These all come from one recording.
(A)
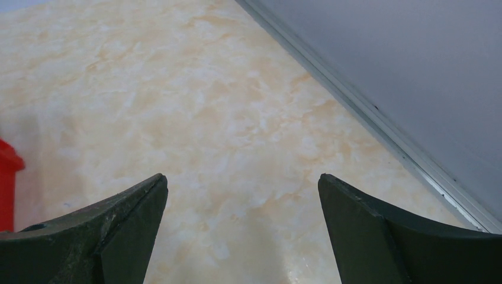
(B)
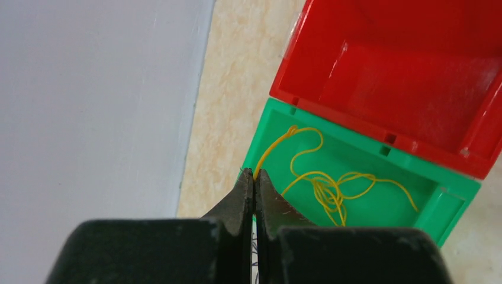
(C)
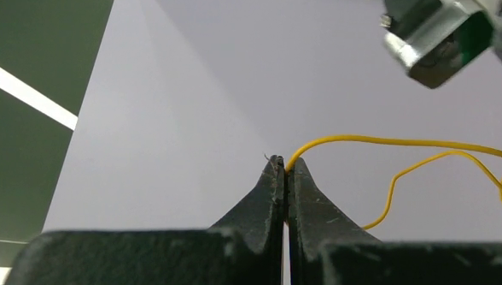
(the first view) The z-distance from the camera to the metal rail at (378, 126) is 306 mm.
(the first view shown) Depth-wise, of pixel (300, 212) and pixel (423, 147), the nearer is pixel (300, 212).
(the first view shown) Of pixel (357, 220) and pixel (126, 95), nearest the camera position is pixel (357, 220).
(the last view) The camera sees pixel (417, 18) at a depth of 152 mm.
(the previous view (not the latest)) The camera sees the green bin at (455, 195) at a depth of 183 mm.
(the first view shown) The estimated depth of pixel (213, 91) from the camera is 316 mm.
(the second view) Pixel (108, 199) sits 431 mm from the camera.
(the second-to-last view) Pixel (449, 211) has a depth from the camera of 188 mm.
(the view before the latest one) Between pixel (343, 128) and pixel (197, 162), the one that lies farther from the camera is pixel (197, 162).
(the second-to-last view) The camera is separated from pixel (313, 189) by 300 mm.
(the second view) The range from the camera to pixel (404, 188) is 239 mm.
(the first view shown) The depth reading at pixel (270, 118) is 300 mm.
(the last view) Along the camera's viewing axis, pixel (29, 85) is 1953 mm out.
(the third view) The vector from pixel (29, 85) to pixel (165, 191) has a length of 1593 mm.
